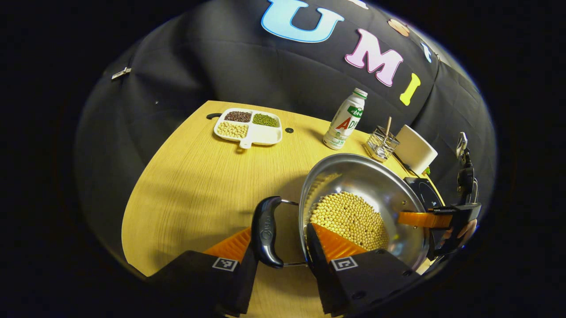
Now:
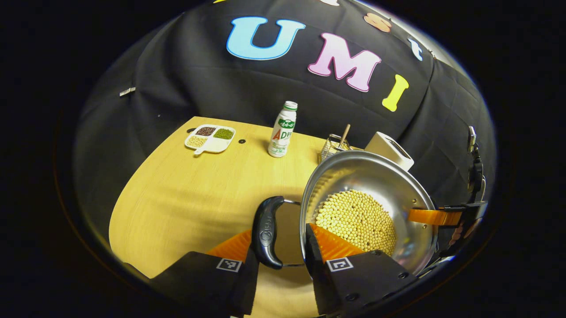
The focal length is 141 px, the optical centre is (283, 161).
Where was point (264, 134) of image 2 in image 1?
[306, 122]
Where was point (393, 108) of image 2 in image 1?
[407, 103]
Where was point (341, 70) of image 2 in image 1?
[373, 64]
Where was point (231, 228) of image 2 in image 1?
hidden
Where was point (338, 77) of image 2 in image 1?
[370, 70]
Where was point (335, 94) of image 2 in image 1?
[365, 86]
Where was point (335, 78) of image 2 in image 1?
[367, 71]
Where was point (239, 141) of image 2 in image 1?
[285, 130]
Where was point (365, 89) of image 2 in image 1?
[389, 84]
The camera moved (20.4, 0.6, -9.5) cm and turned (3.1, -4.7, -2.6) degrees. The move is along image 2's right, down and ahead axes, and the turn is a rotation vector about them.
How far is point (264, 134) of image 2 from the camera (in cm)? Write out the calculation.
Match in image 1: (306, 122)
Lens distortion: too large to triangulate
Depth ≈ 57.8 cm
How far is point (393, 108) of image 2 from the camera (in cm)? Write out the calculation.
Match in image 1: (407, 103)
Lens distortion: too large to triangulate
Depth ≈ 63.3 cm
